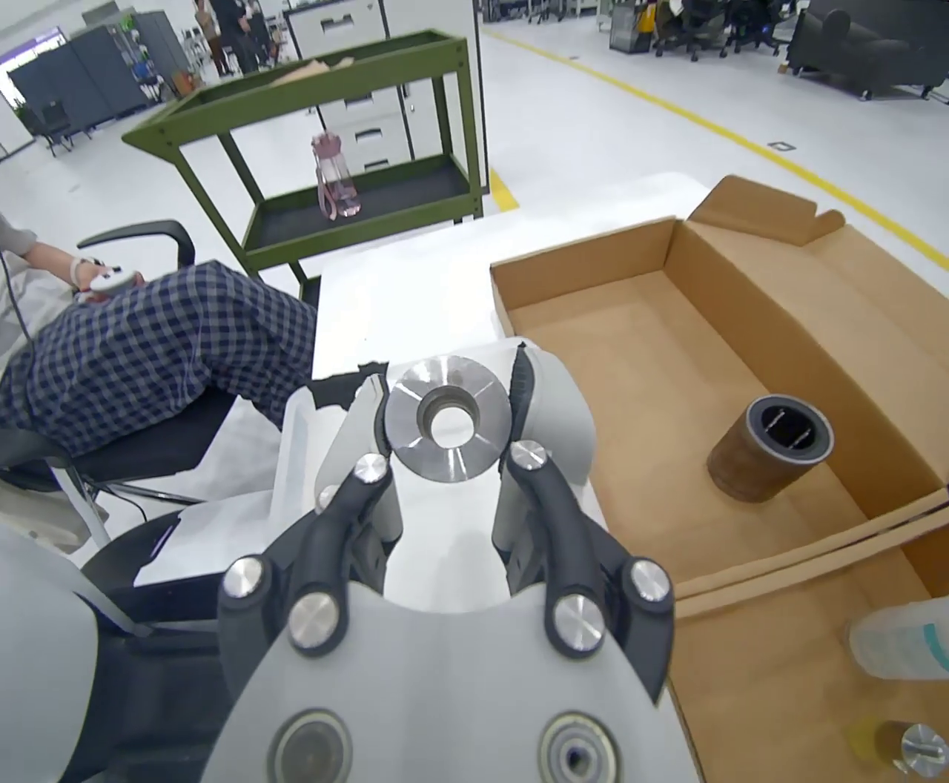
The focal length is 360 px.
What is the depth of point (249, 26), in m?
4.057
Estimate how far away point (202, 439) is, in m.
0.570
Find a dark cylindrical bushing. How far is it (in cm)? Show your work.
Position in the image: (789, 423)
Edges: (715, 483), (817, 410)
Apparent size = √((817 - 715)² + (483 - 410)²) = 125 px
Actual size ≈ 8.3 cm
Distance = focal length × actual size / apparent size = 360 × 8.3 / 125 = 23.9 cm
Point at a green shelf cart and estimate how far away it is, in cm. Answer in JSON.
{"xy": [423, 191], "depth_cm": 105.1}
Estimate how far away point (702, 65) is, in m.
2.821
